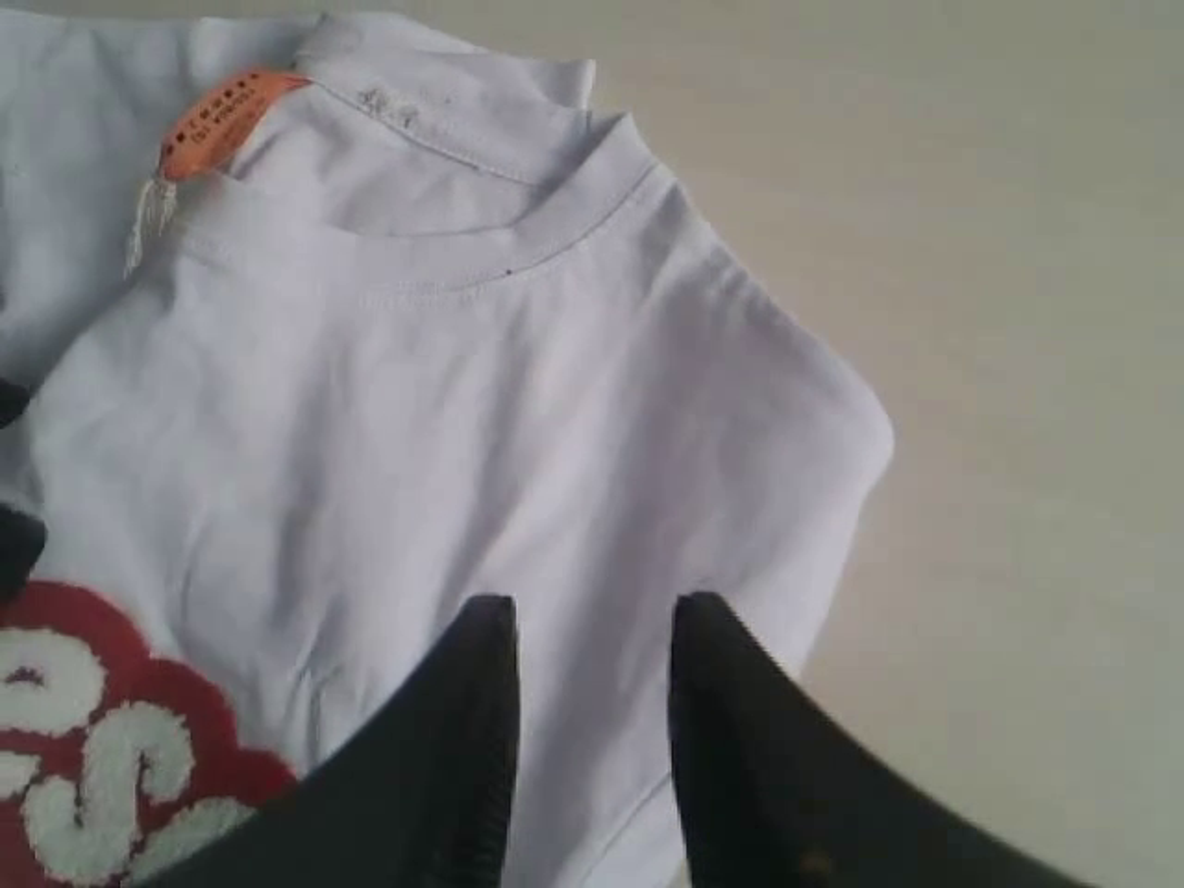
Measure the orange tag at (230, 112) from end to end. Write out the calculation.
Physical span: about 5.0 cm
Endpoints: (164, 177), (274, 70)
Span in the image = sqrt((274 - 164)^2 + (177 - 70)^2) = 153 px
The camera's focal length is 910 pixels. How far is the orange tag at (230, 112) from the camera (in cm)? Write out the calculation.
Distance from the camera = focal length * physical span / span in the image = 910 * 5.0 / 153 = 29.7 cm
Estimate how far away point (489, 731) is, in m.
0.092
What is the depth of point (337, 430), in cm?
27.4
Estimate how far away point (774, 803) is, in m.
0.071
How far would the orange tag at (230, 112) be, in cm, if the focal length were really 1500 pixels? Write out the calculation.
Distance from the camera = focal length * physical span / span in the image = 1500 * 5.0 / 153 = 49.0 cm
